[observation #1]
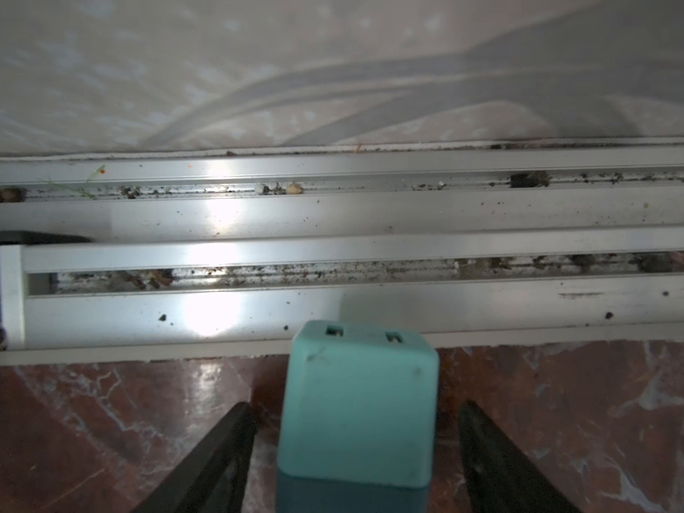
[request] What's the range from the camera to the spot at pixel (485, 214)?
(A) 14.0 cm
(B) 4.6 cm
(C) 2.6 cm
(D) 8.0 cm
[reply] (A)
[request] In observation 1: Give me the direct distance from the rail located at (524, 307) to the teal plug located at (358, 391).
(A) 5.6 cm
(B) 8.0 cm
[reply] (B)
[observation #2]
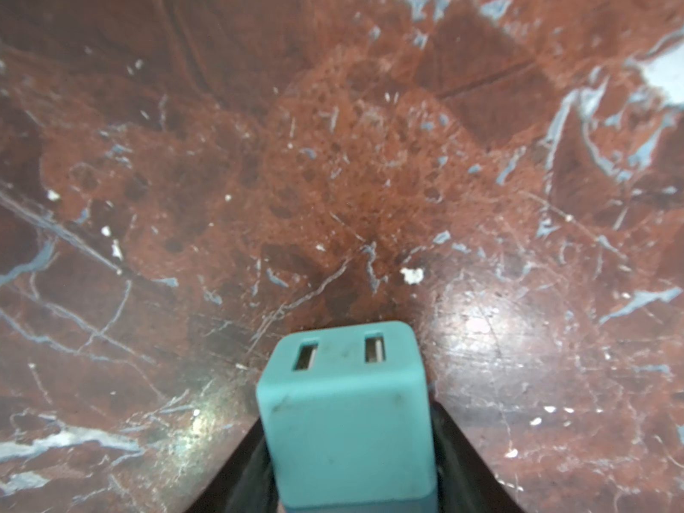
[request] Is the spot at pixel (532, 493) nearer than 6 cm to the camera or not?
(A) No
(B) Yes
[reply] (A)
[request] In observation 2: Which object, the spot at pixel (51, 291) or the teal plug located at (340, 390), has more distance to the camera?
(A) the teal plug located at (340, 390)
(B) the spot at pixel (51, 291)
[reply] (B)
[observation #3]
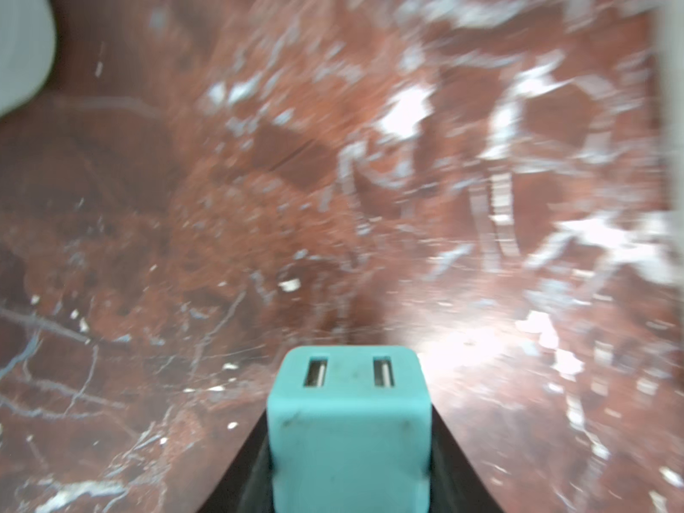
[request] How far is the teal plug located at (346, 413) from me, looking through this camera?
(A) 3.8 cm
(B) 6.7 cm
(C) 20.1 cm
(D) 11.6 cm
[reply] (B)
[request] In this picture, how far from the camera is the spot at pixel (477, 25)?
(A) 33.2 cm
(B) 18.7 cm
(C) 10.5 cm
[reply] (C)
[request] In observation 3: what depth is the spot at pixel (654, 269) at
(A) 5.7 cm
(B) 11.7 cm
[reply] (B)
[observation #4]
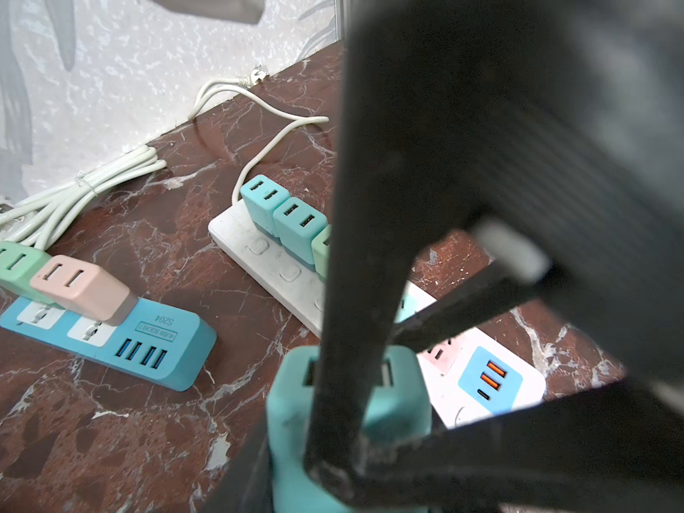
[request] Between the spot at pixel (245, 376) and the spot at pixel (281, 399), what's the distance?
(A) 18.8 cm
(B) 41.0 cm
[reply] (A)
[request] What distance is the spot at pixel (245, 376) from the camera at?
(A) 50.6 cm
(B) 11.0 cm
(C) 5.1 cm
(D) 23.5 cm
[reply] (D)
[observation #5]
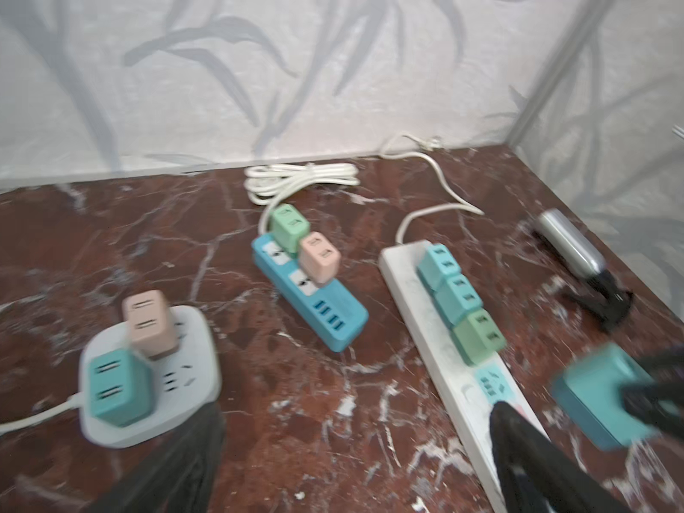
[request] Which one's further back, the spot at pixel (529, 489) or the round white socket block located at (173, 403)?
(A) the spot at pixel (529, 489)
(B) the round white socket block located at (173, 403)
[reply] (B)
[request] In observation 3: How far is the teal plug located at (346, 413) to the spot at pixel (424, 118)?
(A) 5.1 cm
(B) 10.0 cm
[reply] (B)
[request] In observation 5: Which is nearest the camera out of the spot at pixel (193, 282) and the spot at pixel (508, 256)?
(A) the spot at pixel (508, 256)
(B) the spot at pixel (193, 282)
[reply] (B)
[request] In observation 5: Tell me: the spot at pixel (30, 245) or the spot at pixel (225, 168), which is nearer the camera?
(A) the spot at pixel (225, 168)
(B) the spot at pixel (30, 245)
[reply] (B)
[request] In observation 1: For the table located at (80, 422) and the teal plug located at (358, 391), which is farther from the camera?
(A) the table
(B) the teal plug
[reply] (A)
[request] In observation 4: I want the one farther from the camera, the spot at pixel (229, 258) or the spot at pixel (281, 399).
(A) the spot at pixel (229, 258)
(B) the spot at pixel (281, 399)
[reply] (A)
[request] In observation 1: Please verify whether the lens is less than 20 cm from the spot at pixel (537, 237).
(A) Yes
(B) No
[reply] (A)
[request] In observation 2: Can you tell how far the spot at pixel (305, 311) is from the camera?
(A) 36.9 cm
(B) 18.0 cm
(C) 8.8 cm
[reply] (C)
